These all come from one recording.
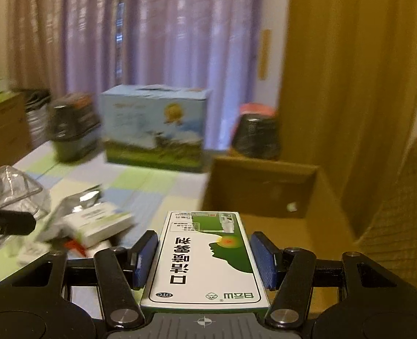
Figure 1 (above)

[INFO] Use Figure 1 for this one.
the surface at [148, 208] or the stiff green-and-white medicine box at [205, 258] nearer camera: The stiff green-and-white medicine box at [205, 258]
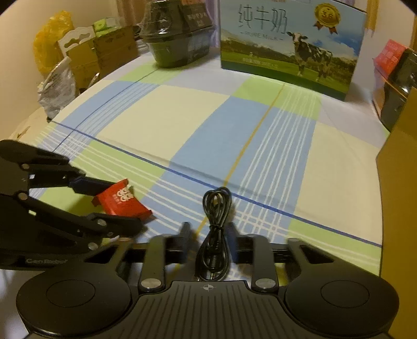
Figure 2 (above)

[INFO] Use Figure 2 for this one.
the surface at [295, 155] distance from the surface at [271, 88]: 17.4 centimetres
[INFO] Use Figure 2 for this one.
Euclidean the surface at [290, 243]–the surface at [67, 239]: 12.0 centimetres
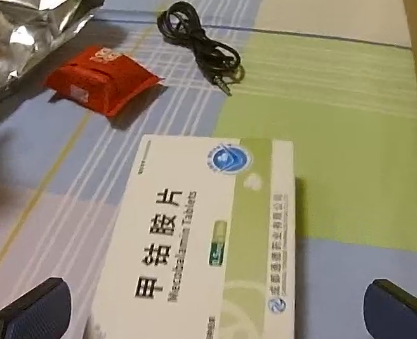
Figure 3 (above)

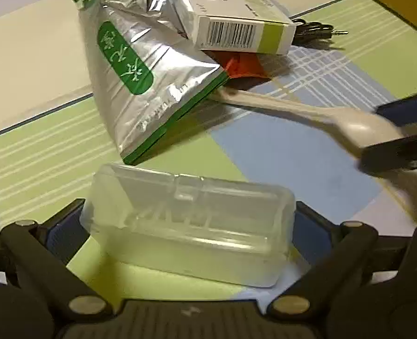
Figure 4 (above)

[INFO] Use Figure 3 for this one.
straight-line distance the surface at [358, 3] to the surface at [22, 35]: 25.8 centimetres
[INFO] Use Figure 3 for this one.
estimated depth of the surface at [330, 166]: 24.0 centimetres
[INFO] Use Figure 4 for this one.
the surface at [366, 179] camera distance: 20.9 centimetres
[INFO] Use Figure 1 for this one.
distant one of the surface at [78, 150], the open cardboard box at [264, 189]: The surface at [78, 150]
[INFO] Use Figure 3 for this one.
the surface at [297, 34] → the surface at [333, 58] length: 3.8 centimetres
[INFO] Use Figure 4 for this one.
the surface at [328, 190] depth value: 20.6 centimetres
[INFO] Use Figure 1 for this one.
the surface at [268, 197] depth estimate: 55.5 centimetres
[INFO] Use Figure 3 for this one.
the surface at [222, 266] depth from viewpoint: 15.1 centimetres
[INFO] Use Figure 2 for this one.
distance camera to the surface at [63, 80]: 74.6 centimetres
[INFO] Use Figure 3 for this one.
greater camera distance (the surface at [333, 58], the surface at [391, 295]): The surface at [333, 58]
